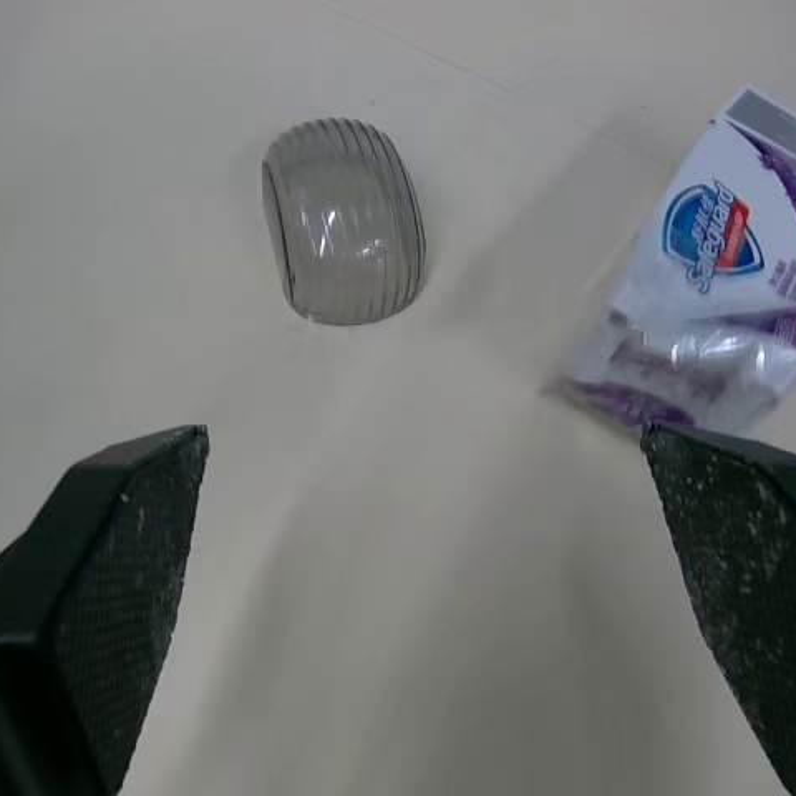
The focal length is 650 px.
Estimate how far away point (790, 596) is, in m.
0.07
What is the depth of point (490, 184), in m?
0.23
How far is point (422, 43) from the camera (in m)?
0.27
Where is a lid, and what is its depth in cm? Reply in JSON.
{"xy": [344, 221], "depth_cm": 18.8}
